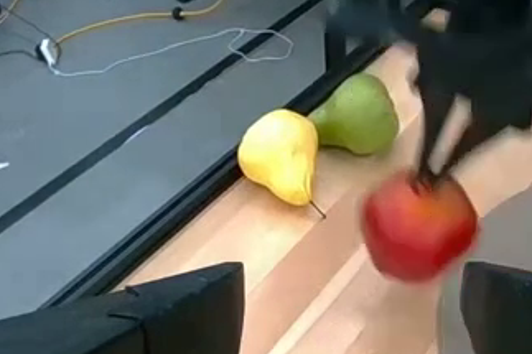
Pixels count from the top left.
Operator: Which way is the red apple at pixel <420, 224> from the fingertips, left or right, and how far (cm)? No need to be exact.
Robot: Right 6 centimetres
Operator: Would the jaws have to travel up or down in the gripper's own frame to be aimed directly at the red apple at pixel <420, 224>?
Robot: Down
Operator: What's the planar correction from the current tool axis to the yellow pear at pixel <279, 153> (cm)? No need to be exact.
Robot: Left 4 centimetres and down 7 centimetres
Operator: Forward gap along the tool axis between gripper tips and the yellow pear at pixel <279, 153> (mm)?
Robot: 396 millimetres
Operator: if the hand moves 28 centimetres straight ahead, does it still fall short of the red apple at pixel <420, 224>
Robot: No
